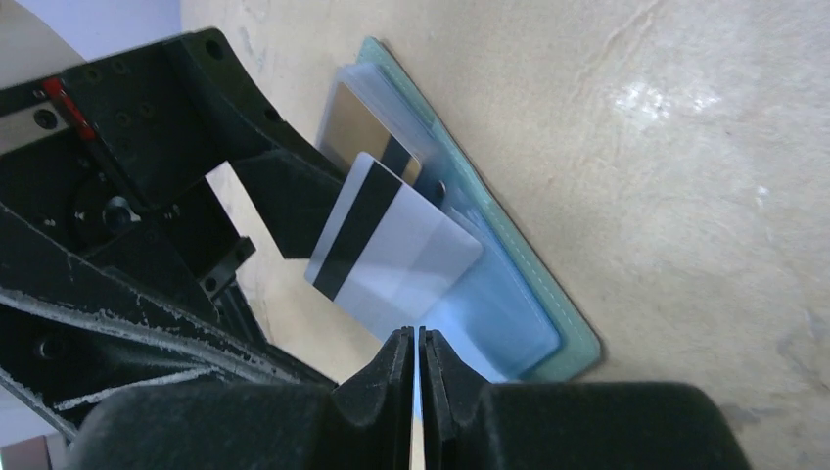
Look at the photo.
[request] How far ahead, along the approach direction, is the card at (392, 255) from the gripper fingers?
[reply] Something like 1.3 inches.
